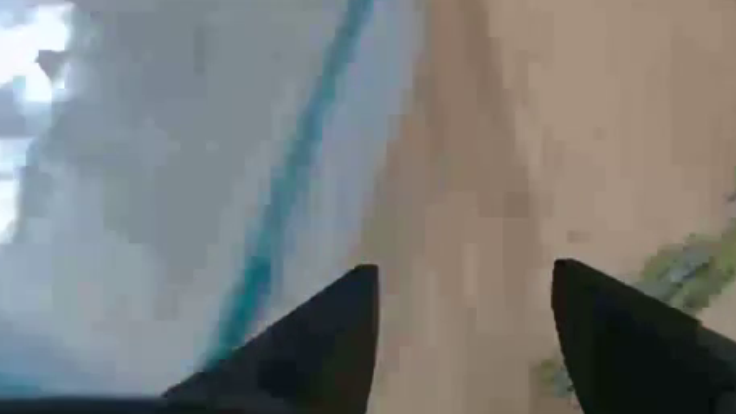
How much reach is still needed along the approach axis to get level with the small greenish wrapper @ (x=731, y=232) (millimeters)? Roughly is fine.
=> 57
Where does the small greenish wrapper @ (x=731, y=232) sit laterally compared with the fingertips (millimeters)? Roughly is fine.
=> 87 to the right
